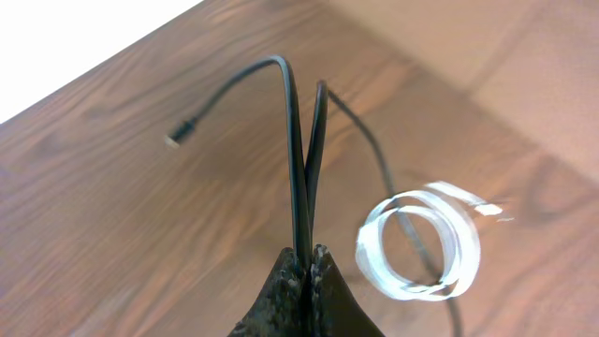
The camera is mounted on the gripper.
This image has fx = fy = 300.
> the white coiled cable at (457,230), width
12.8cm
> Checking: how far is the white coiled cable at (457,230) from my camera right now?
33.8cm
